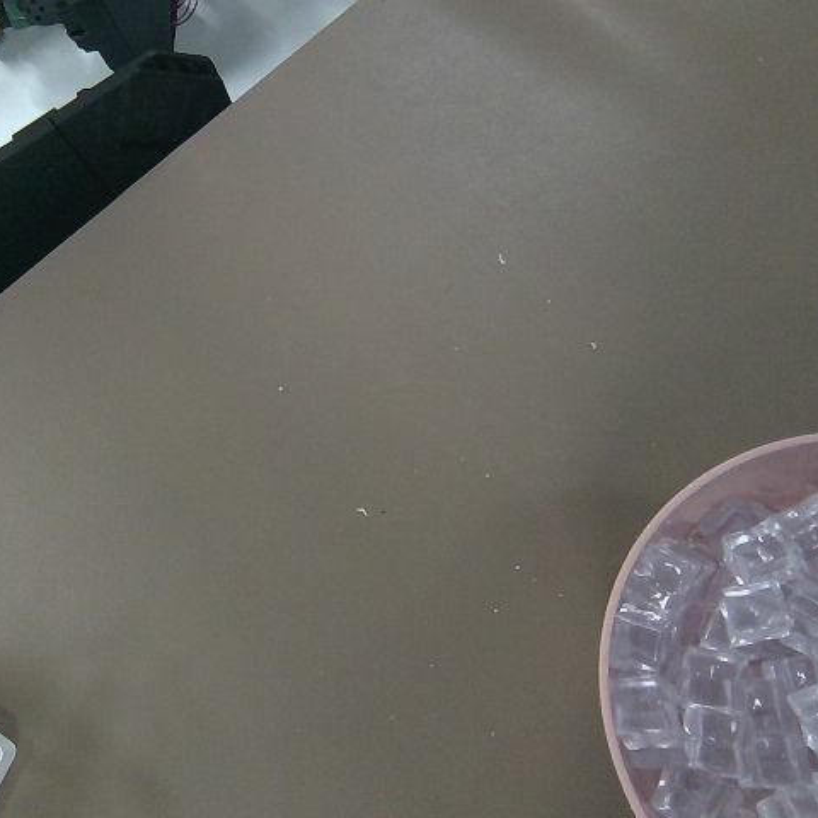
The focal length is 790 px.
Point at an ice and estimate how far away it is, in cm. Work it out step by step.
Pixel: (755, 609)
Endpoints: (726, 618), (786, 606)
Size in pixels = sqrt((786 - 726)^2 + (618 - 606)^2) = 61 px
Real size: about 2.6 cm
Distance = focal length * real size / size in pixels = 790 * 2.6 / 61 = 33.7 cm
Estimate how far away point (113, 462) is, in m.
0.472
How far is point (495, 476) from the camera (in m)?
0.426
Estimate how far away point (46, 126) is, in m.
0.487
